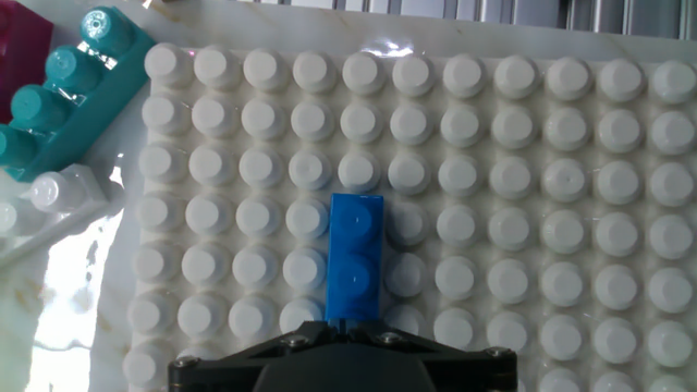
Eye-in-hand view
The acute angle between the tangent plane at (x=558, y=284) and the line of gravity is 82 degrees.
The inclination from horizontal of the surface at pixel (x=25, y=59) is 87 degrees.
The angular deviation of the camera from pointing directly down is 4 degrees.
